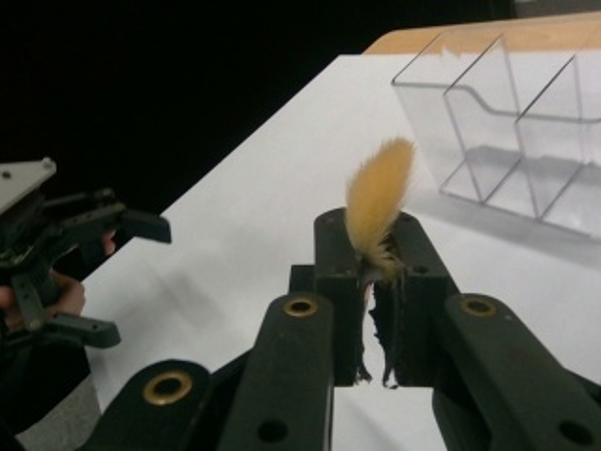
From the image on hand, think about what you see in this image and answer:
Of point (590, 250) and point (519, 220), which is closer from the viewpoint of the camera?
point (590, 250)

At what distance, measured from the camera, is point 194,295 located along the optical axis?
0.393 m

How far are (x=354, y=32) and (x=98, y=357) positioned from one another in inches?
46.83

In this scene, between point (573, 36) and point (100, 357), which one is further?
point (100, 357)

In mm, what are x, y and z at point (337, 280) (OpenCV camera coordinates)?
(7, 11, 80)

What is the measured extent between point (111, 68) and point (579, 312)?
1.025 meters

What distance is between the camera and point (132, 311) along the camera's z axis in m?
0.431

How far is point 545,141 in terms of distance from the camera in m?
0.199

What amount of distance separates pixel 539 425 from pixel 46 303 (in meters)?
0.337

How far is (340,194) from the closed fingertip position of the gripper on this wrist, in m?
0.275

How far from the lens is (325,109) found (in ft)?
1.695

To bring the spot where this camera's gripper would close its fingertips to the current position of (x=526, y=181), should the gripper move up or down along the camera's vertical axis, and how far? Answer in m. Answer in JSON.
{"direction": "up", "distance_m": 0.032}

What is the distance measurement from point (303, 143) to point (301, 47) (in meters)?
0.822

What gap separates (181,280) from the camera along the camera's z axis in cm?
42.3

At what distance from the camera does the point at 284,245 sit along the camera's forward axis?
0.373 meters

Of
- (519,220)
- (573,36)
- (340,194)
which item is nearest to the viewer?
(573,36)

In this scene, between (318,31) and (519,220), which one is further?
(318,31)

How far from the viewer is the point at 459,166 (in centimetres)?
27.0

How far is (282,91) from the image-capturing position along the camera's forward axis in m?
1.194

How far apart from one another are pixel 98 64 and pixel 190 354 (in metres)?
0.838

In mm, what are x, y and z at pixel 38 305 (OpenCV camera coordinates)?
(-173, 53, 279)

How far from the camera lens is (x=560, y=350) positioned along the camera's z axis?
198mm

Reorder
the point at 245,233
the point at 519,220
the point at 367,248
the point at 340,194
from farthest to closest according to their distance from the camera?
the point at 245,233 > the point at 340,194 > the point at 519,220 > the point at 367,248

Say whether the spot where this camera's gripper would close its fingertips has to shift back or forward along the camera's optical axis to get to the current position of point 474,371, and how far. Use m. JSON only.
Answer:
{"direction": "back", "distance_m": 0.054}

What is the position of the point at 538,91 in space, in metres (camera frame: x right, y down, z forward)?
(0.151, -0.085, 0.249)

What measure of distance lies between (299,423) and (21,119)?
1060 mm

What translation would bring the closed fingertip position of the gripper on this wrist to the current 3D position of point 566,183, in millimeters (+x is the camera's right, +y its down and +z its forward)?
(127, -29, 98)
